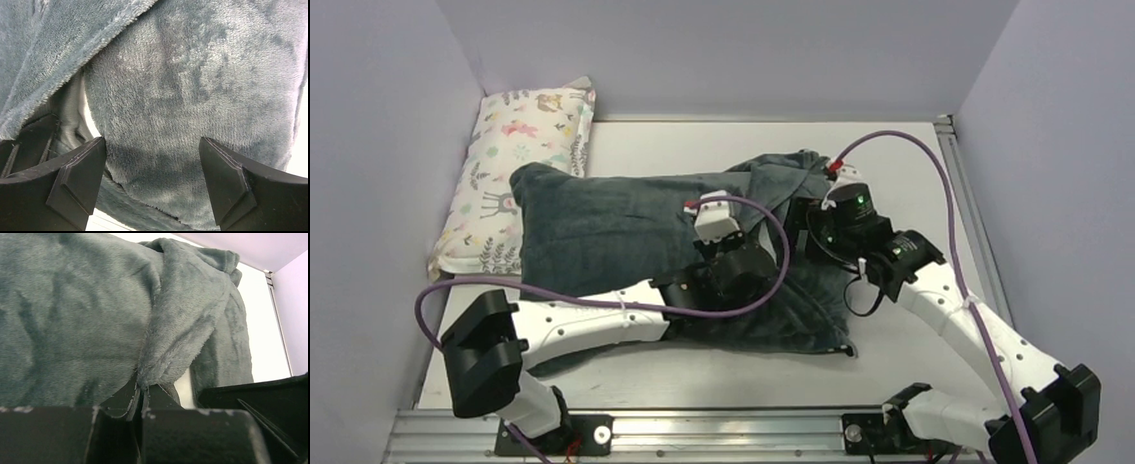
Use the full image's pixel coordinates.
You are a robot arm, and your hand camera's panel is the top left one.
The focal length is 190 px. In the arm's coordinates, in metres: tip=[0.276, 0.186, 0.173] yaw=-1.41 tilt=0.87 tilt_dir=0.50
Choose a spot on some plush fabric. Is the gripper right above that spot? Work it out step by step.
Plush fabric: at (192, 96)
Where the gripper would land: (149, 141)
Offset right in the image ~ 0.034 m
Offset up in the image ~ 0.035 m
Image right, in the arm's axes = (cos(yaw), sin(yaw)) = (cos(-1.41), sin(-1.41)) = (0.160, -0.987)
Image up, in the arm's axes = (-sin(yaw), cos(yaw)) = (0.987, 0.160)
Move = offset right * image right + offset up * image up = 0.034 * (0.160, -0.987) + 0.035 * (0.987, 0.160) = (0.040, -0.028) m
Goal = tip + move = (0.276, 0.186) + (0.040, -0.028) = (0.316, 0.158) m
Distance to move = sqrt(0.040**2 + (-0.028)**2) = 0.049 m
Lined up (within 0.02 m)? 0.049 >= 0.02, so no
